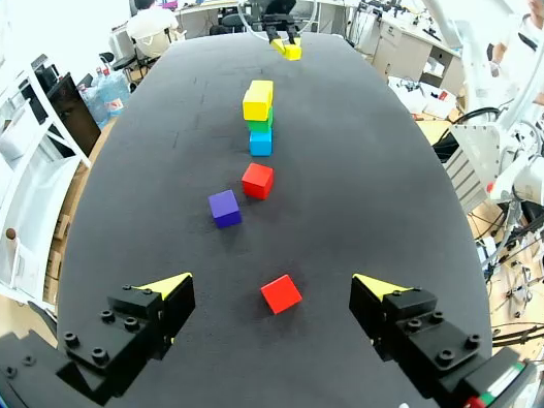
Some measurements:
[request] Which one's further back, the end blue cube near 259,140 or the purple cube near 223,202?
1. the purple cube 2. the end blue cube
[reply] 2.
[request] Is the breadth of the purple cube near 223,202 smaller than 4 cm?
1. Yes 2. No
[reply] 1.
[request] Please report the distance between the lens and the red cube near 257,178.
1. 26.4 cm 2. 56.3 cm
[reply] 1.
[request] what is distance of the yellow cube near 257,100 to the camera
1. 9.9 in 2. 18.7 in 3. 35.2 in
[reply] 1.
